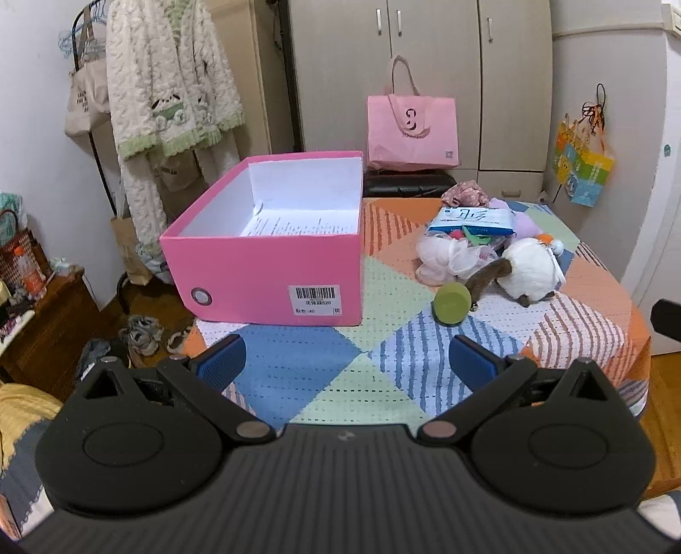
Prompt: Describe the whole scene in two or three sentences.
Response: A table with a colourful patchwork cover stands in a room, holding an open pink box on the left and a pile of soft items, including a blue and white packet, on the right. Behind it are pale cabinets, a pink tote bag and a rack hung with a fluffy cream jacket. Black gripper jaws with blue pads reach in from the bottom of the view.

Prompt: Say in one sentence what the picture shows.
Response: The picture shows a gripper facing a patchwork-covered table with an open pink box and a cluster of soft toys and other small items in a lived-in room.

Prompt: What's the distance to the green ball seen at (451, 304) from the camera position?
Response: 309 millimetres

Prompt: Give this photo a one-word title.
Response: Tabletop

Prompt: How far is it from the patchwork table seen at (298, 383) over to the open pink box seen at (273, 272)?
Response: 108 millimetres

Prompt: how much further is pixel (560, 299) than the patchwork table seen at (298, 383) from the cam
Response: 46 millimetres

